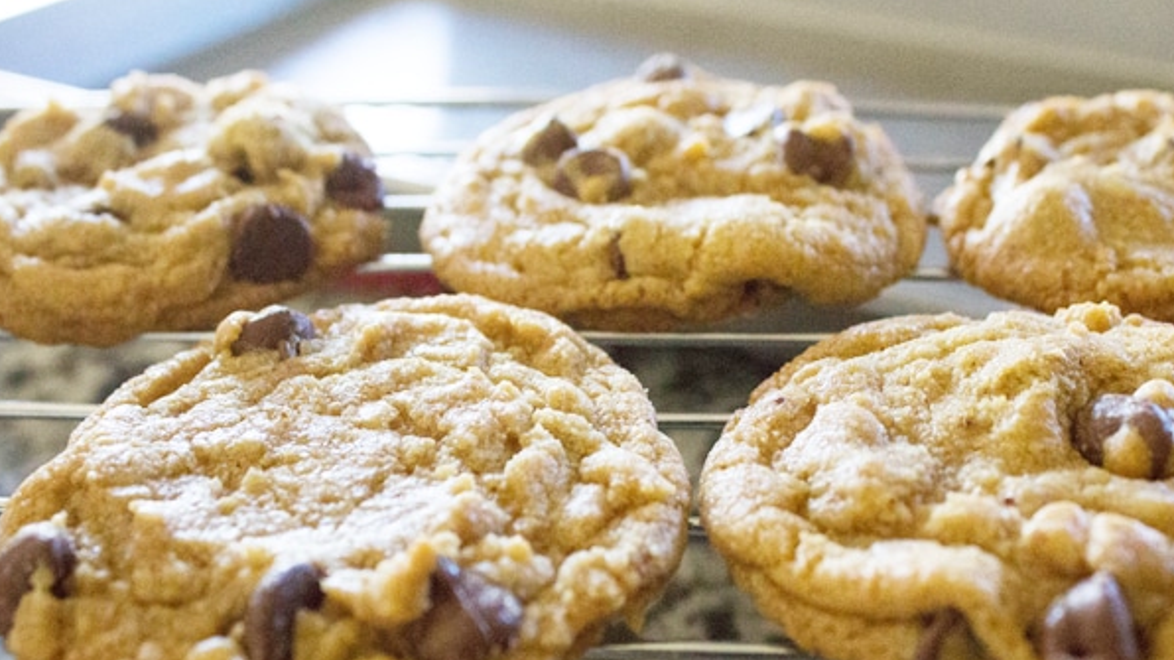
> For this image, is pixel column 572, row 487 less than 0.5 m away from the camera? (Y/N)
Y
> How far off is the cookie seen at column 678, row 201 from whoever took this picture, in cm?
Around 25.4 cm
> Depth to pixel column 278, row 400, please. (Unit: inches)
Around 8.6 in
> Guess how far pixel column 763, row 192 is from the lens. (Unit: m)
Around 0.254 m
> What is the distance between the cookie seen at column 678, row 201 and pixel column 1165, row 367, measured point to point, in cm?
Around 7.8 cm
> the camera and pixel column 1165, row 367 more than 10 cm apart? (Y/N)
Y
